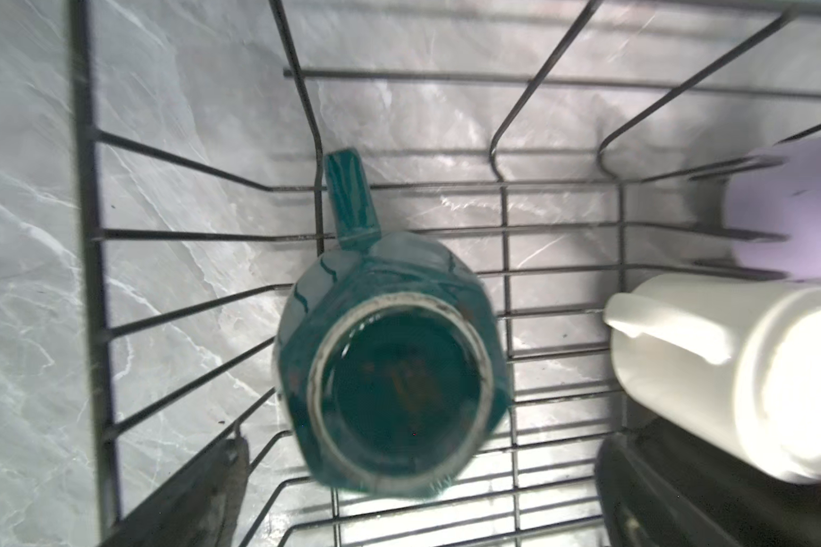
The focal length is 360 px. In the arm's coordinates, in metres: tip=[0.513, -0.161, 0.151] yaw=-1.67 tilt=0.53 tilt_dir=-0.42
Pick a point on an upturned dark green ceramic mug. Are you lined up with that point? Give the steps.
Upturned dark green ceramic mug: at (391, 376)
Going straight down, the gripper lands at: (418, 463)
Error right in the image ≈ -0.007 m
Error up in the image ≈ 0.022 m
Image right, in the arm's axes = (cos(yaw), sin(yaw)) = (cos(-1.67), sin(-1.67)) = (-0.099, -0.995)
Image up, in the arm's axes = (-sin(yaw), cos(yaw)) = (0.995, -0.099)
Move = error right × image right + error up × image up = -0.007 × (-0.099, -0.995) + 0.022 × (0.995, -0.099) = (0.023, 0.005) m
New position = tip + move = (0.513, -0.161) + (0.023, 0.005) = (0.536, -0.156) m
Length of the move = √(0.023² + 0.005²) = 0.024 m
Lined up (within 0.02 m)? 0.024 ≥ 0.02, so no
